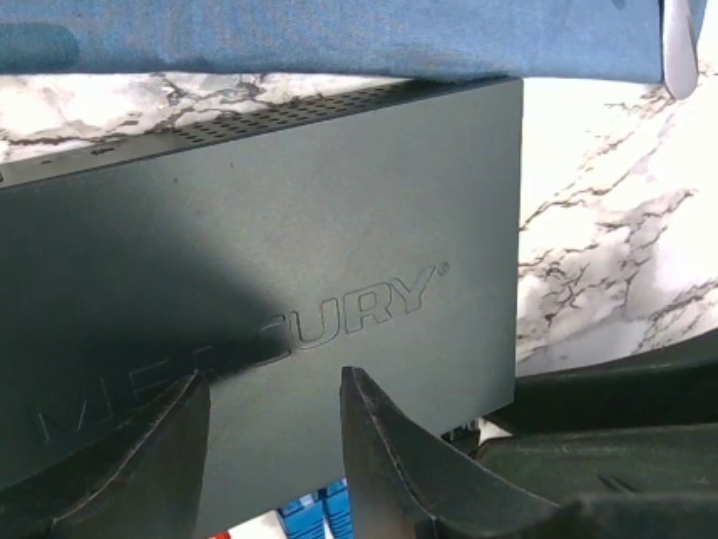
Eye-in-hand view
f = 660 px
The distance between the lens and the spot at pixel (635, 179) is 24.6 centimeters.
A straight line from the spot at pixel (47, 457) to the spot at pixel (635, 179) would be 21.3 centimeters long.
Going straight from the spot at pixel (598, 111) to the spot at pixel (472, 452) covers 11.9 centimeters.
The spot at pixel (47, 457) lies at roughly 13.3 centimeters from the camera.
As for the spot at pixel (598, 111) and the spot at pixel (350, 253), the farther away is the spot at pixel (598, 111).
